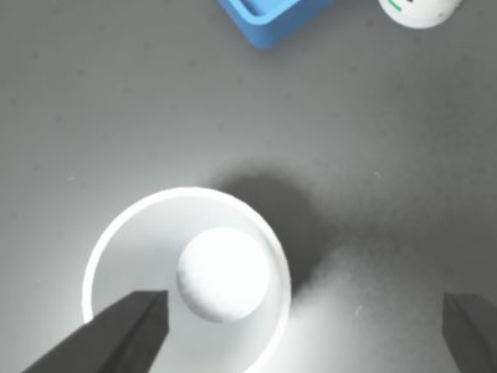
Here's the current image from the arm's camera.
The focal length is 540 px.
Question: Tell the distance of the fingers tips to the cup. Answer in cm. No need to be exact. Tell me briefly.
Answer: Looks like 18cm.

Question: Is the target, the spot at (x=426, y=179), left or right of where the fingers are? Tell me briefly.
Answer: The spot at (x=426, y=179)? right.

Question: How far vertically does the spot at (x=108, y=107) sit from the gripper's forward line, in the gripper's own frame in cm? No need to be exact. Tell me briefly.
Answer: Approximately 4cm up.

